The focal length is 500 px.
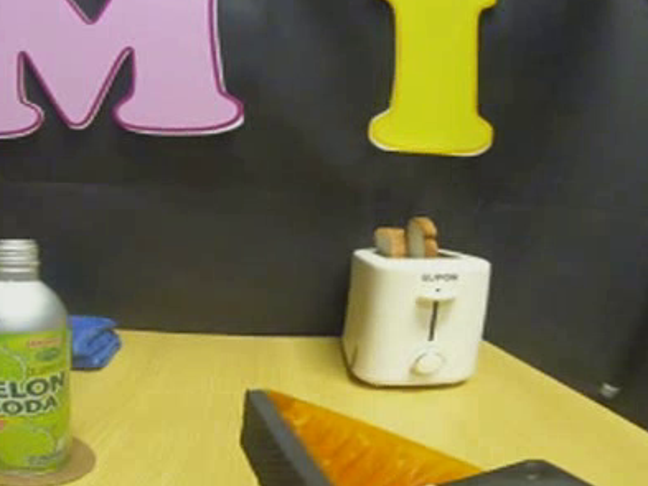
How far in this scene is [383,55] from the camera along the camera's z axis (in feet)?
1.97

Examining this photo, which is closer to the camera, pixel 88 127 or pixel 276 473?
pixel 276 473

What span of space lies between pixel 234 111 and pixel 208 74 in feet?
0.20

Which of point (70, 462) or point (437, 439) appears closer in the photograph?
point (70, 462)

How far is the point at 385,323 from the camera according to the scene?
0.50 m

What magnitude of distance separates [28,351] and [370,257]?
397 mm

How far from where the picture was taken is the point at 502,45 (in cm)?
62.9

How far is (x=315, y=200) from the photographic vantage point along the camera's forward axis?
63.1 centimetres

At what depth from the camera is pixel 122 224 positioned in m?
0.59

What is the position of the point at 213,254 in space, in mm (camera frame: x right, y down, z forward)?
(-140, 16, 622)

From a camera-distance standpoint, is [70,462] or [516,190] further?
[516,190]

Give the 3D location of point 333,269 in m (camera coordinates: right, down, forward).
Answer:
(0.014, 0.038, 0.661)

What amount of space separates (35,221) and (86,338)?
0.20m

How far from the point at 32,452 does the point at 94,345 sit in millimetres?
271

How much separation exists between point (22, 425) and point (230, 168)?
433mm

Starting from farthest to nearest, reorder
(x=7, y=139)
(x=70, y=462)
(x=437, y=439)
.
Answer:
(x=7, y=139) → (x=437, y=439) → (x=70, y=462)

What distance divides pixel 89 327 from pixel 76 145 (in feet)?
0.84

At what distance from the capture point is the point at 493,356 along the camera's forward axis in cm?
62.7

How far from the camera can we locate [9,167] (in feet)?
1.75

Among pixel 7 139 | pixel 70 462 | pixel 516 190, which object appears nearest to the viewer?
pixel 70 462

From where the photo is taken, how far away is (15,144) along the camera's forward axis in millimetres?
528

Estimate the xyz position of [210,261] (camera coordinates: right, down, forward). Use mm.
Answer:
(-145, 26, 623)

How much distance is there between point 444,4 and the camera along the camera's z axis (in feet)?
1.97
